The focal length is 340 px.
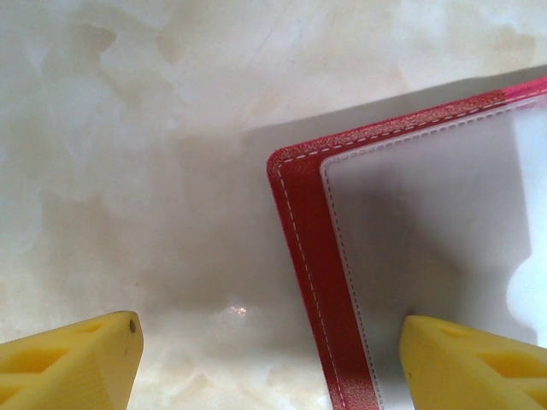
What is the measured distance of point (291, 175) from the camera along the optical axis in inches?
3.44

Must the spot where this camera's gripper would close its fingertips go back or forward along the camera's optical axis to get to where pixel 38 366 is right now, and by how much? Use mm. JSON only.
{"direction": "back", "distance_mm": 22}

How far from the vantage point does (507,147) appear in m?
0.08

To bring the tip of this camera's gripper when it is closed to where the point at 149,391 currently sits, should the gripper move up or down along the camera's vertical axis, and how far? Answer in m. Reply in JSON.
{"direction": "down", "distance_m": 0.028}

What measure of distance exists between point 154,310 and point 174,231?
0.090 ft

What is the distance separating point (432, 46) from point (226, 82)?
0.05 m

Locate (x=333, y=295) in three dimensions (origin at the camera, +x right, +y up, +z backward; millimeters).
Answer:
(18, -24, -93)

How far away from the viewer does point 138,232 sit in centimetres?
10.2

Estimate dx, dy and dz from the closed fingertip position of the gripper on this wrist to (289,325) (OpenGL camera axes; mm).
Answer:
(6, -2, -9)

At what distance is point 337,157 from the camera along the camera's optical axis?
86mm

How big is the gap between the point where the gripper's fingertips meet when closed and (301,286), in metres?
0.01

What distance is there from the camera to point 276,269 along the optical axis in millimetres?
99

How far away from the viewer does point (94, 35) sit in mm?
91

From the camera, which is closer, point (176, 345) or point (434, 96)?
point (434, 96)

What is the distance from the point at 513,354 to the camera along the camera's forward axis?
70mm

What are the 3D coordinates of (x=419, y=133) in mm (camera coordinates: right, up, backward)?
(38, 19, -83)

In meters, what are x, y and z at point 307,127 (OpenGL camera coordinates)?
(0.011, 0.021, -0.090)

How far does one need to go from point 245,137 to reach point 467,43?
6.0 cm

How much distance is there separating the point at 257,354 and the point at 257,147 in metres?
0.06

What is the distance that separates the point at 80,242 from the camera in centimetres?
10.5

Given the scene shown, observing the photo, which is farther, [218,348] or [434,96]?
[218,348]

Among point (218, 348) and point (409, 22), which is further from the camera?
point (218, 348)

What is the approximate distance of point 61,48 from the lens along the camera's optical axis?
9.3cm

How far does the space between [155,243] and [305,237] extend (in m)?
0.05

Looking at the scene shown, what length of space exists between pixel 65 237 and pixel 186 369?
0.06 meters
